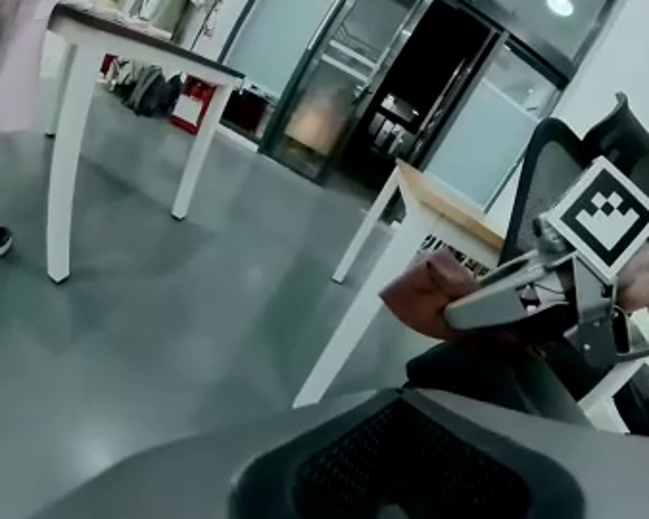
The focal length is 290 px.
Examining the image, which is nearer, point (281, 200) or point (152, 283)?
point (152, 283)

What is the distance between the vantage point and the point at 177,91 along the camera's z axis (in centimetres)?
259.2

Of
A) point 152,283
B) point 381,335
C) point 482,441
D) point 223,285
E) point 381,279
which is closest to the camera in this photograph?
point 482,441

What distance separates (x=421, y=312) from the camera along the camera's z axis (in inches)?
10.22

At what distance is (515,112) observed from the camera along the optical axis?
245.1 centimetres

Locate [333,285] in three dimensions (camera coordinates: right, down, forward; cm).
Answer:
(4.3, 13.6, 153.7)

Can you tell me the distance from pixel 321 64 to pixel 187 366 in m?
2.99

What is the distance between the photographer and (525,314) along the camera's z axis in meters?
0.19

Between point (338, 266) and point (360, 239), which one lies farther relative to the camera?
point (338, 266)

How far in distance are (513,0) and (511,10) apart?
0.420ft

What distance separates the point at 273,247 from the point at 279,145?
1884mm

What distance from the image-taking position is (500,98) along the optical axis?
2.44 metres

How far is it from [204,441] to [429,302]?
223 millimetres

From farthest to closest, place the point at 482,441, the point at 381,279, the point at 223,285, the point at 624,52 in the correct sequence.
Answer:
the point at 624,52
the point at 223,285
the point at 381,279
the point at 482,441

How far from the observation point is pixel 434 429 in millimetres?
78

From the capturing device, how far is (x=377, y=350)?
1.25 meters

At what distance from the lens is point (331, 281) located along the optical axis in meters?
1.56

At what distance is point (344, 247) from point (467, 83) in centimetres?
219.5

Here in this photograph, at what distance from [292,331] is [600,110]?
11.395 ft

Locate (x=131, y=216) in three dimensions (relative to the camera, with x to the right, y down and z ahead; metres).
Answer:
(-0.880, -0.186, 1.262)

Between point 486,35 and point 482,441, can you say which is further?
point 486,35

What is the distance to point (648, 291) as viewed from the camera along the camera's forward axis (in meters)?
0.13

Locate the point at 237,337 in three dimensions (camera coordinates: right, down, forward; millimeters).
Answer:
(-302, 262, 996)
